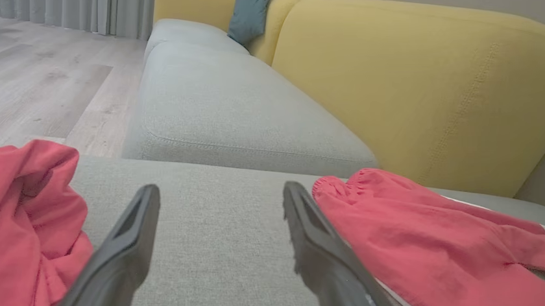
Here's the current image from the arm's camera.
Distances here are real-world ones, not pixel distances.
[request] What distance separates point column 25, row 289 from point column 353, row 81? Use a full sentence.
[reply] Going straight from point column 25, row 289 to point column 353, row 81 covers 94.2 cm.
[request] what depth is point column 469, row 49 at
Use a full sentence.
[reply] Point column 469, row 49 has a depth from the camera of 66.9 cm.
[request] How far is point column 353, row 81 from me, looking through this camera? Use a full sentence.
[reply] The camera sees point column 353, row 81 at a depth of 97.2 cm.
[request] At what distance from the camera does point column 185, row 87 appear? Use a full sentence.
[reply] Judging by eye, point column 185, row 87 is 78.3 cm from the camera.
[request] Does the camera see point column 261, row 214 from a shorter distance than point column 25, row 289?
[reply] No
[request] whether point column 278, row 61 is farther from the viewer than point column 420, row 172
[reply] Yes
